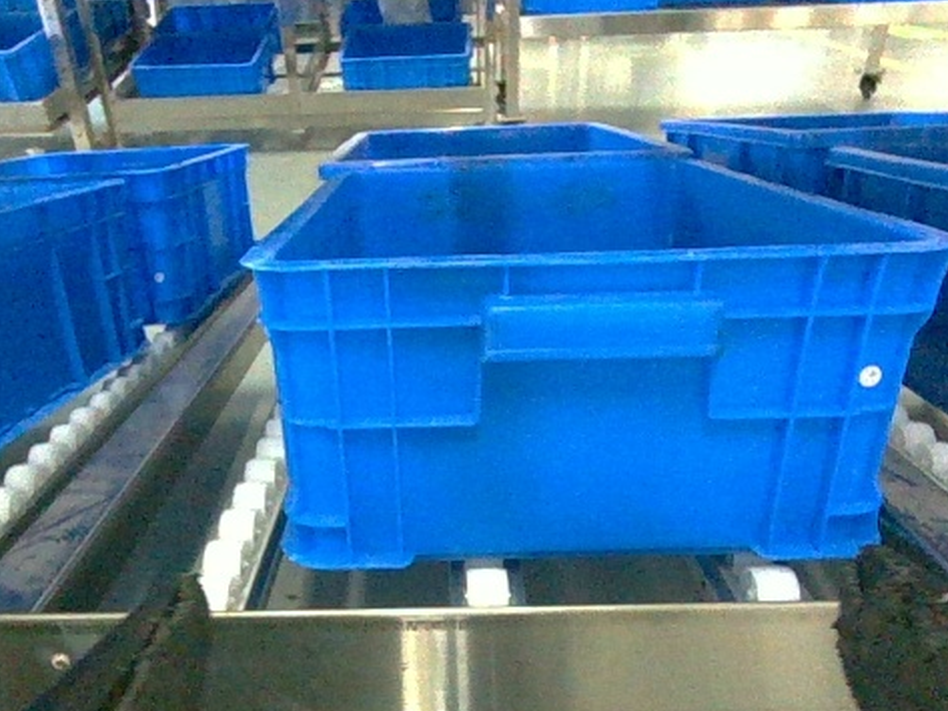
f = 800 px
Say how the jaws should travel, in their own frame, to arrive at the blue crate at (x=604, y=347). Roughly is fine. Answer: 7cm to the right, then 6cm down, then 25cm forward
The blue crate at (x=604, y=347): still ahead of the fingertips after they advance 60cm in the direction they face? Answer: Nope
